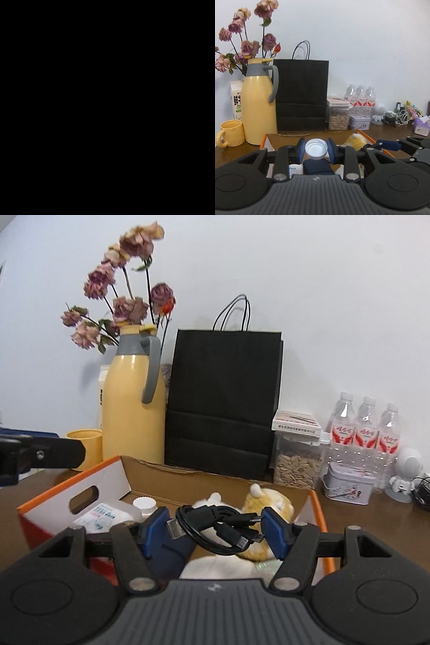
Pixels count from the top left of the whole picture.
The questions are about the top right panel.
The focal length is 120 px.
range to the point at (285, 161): 7.5 centimetres
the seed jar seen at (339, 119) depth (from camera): 58.5 centimetres
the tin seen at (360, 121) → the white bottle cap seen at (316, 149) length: 51.5 centimetres
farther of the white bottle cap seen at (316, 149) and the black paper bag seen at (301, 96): the black paper bag
